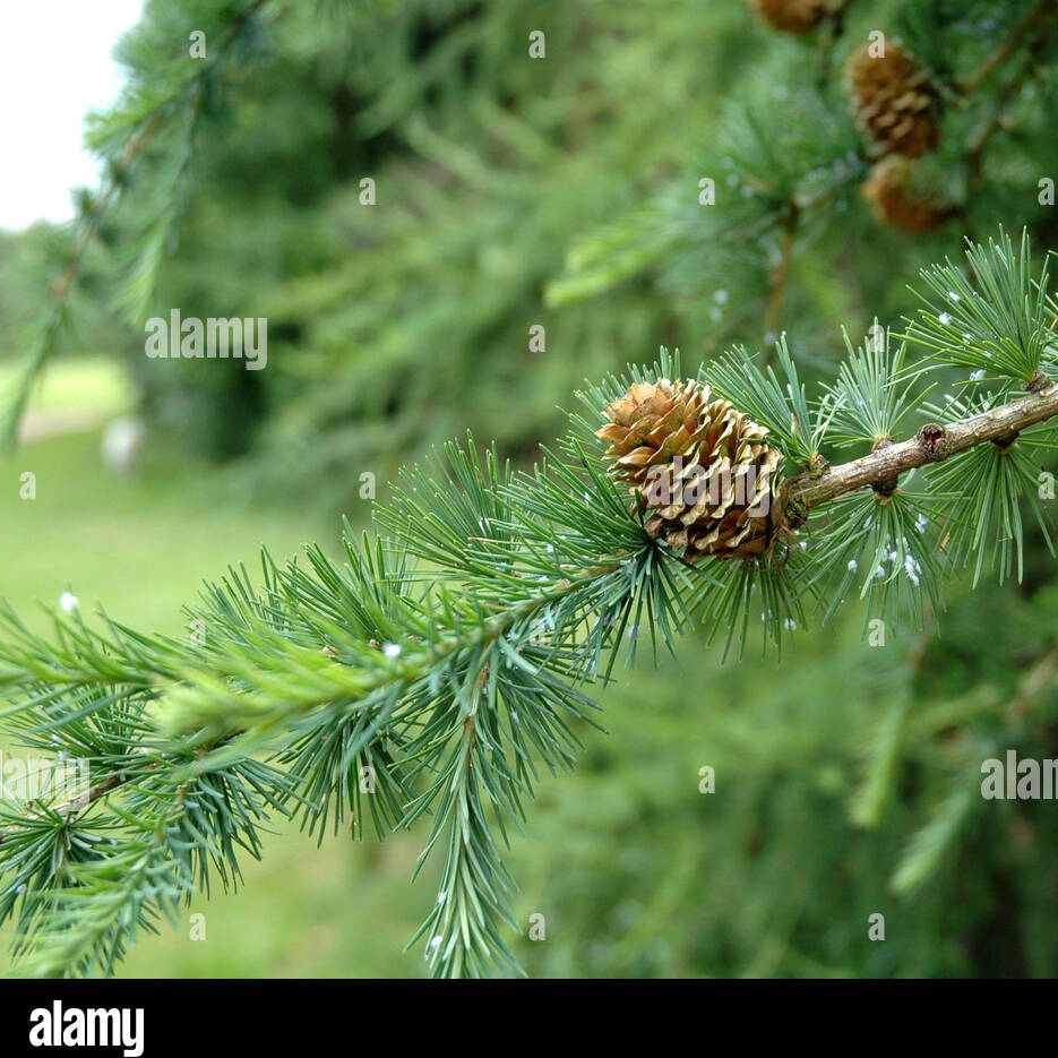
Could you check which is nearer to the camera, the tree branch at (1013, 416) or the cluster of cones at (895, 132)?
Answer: the tree branch
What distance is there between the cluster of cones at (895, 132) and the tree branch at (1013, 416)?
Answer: 102 mm
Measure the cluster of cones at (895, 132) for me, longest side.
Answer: 40 mm
